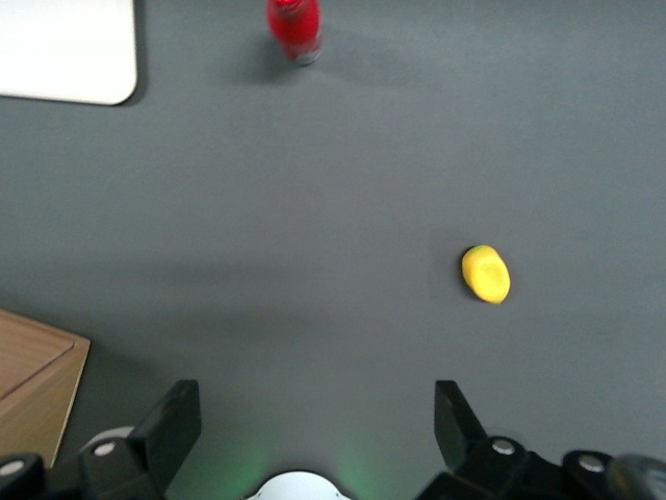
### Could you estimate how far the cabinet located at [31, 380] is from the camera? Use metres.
roughly 0.472 metres

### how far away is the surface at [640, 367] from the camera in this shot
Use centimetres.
roughly 62.2 centimetres

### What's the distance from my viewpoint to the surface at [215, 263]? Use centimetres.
roughly 55.4 centimetres

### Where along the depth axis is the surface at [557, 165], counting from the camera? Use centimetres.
roughly 53.9 centimetres

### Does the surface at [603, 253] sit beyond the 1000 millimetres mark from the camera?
nope

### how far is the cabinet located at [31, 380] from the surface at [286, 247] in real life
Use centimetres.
roughly 34.3 centimetres

